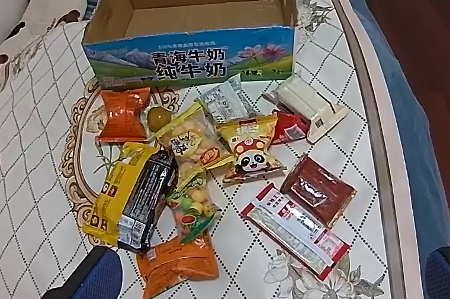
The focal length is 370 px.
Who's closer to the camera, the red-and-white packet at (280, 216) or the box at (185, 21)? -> The red-and-white packet is closer to the camera.
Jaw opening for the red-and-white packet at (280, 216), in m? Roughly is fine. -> I'd say 0.05m.
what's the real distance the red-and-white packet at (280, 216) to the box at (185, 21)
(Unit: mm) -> Around 458mm, point to point.
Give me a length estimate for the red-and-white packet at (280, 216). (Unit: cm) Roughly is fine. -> Approximately 13cm.
